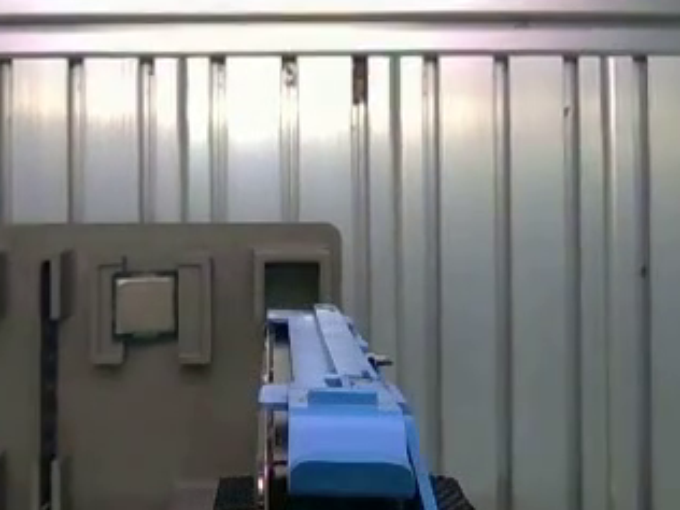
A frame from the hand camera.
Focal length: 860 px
the small square silver chip measured width (centimeters) = 3
farther one between the small square silver chip and the disk = small square silver chip
depth of the grey fixture plate (centimeters) = 47
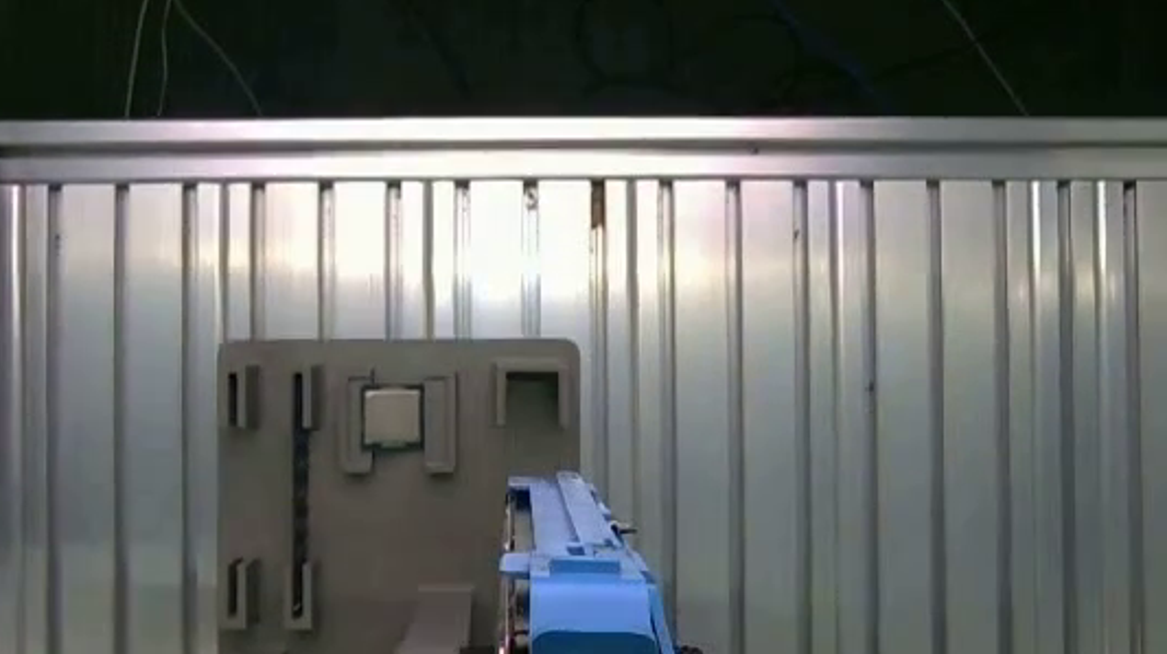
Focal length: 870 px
the small square chip measured width (centimeters) = 3
depth of the small square chip (centimeters) = 49
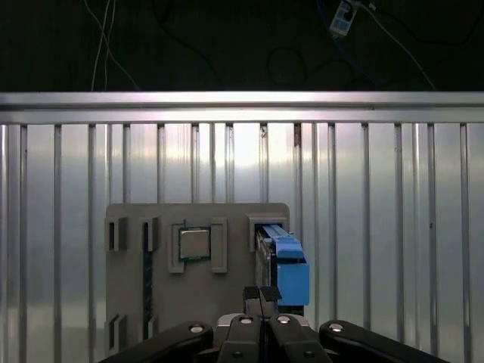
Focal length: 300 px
the small square CPU chip measured width (centimeters) = 3
depth of the disk (centimeters) = 19
